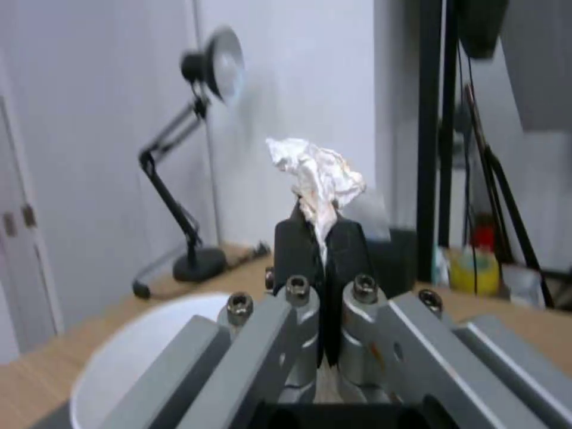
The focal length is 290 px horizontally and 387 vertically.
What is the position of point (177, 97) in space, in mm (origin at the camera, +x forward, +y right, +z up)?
(942, -357, 286)

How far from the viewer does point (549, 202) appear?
2194 mm

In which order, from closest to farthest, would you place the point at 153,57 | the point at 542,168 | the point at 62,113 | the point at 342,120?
the point at 342,120, the point at 62,113, the point at 153,57, the point at 542,168

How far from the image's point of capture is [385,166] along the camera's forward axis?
2.425 feet

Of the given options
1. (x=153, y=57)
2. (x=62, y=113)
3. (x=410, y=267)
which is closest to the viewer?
(x=410, y=267)

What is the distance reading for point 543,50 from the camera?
4.184 ft

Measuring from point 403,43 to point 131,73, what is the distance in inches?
35.93

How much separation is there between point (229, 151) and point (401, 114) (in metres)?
0.520

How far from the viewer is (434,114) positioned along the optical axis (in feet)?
2.281

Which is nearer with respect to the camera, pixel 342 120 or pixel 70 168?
pixel 342 120

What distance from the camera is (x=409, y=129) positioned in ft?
2.932

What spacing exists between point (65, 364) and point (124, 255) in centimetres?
56.0

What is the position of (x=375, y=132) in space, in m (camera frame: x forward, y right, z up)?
(0.661, 0.200, 0.140)

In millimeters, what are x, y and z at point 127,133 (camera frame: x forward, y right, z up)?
(1020, -565, 215)

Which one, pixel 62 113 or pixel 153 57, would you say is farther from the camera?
pixel 153 57

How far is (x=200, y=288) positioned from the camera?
0.720 meters

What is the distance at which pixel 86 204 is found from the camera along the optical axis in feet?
2.993

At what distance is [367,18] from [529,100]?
1.322 m

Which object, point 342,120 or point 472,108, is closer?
point 342,120

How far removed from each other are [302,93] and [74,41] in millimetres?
699

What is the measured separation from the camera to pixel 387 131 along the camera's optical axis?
2.425 feet

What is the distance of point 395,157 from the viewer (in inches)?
32.00

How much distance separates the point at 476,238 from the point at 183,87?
2.314 m
